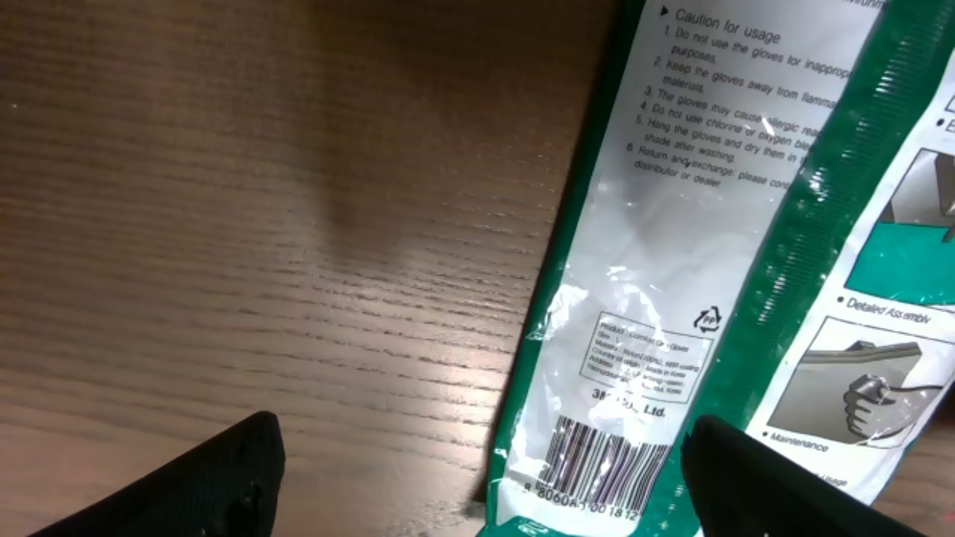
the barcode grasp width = 35mm
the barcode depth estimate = 152mm
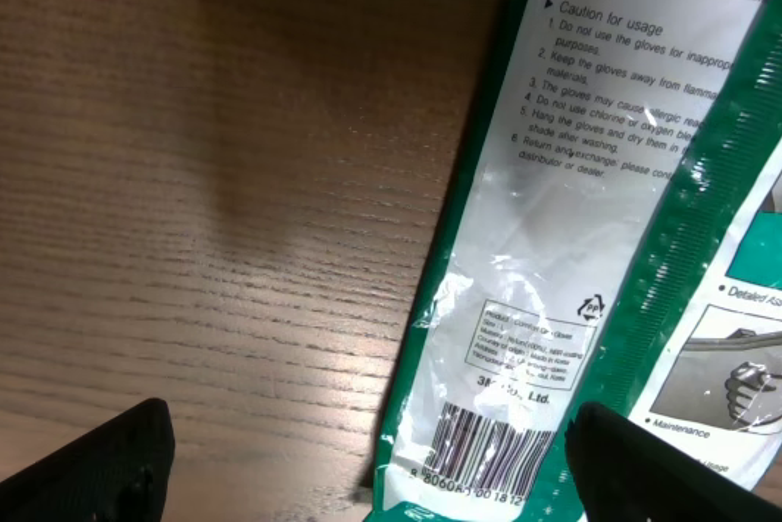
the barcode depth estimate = 152mm
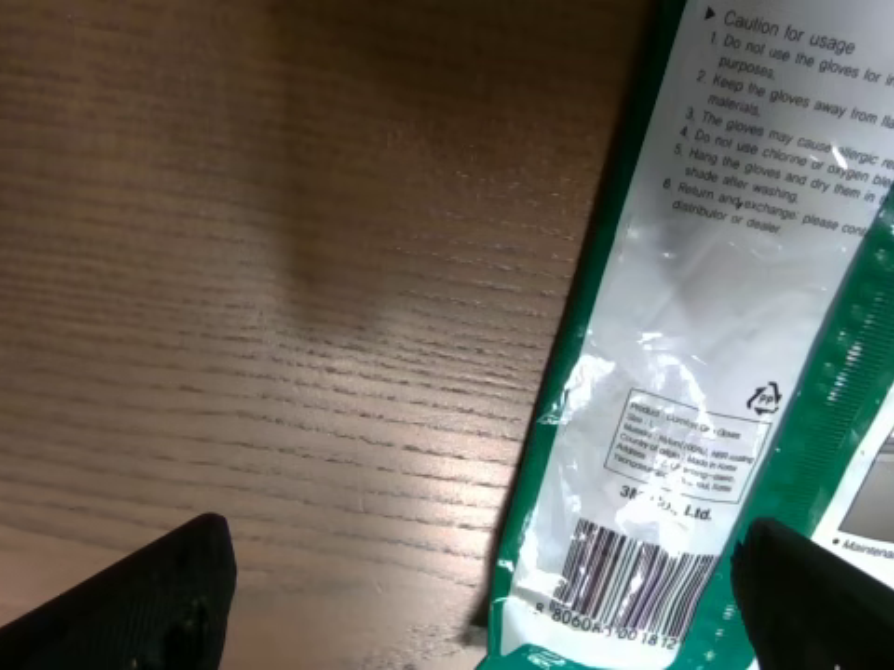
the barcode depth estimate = 152mm
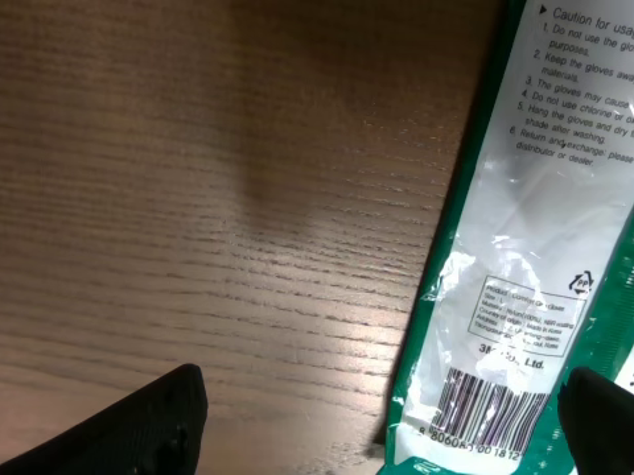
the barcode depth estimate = 152mm
